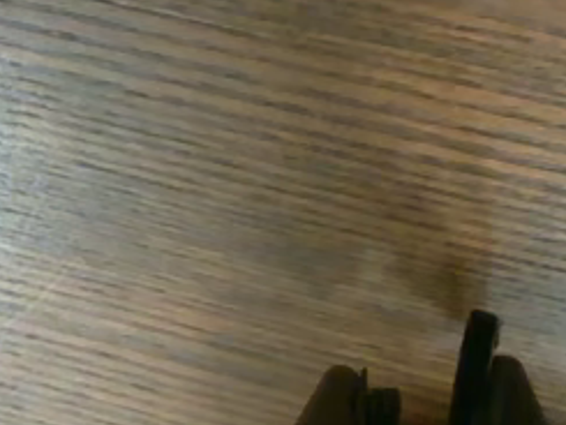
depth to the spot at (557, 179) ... 0.09 m
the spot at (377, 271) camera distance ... 0.11 m
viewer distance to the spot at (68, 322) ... 0.12 m
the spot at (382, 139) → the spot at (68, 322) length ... 0.06 m
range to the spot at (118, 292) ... 0.12 m
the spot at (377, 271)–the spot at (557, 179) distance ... 0.03 m
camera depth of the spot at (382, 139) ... 0.10 m
